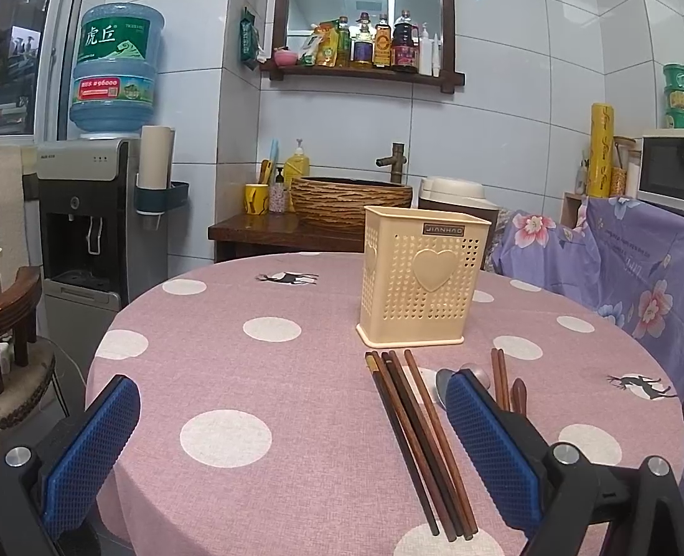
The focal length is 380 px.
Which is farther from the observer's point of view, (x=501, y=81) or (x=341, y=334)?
(x=501, y=81)

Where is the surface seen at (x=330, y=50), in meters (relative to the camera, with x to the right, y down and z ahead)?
(-0.019, -0.820, 1.210)

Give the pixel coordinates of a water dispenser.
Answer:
(93, 216)

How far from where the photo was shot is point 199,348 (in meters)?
0.388

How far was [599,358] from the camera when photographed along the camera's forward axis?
1.416ft

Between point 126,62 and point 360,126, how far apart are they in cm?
87.2

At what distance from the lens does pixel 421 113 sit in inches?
52.79

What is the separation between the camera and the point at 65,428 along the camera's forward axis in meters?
0.068

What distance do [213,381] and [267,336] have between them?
0.113 meters

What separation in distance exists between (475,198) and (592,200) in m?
0.603

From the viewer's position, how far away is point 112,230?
2.780 ft

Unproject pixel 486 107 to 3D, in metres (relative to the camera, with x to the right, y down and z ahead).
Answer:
(0.582, -0.651, 1.312)

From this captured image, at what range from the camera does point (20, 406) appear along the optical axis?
1.223 ft

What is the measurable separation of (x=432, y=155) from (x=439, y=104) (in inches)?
7.91

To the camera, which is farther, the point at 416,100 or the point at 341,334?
the point at 416,100

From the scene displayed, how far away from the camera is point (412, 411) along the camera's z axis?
1.041 feet

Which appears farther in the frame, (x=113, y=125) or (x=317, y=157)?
(x=317, y=157)

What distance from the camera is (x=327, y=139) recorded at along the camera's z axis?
1392mm
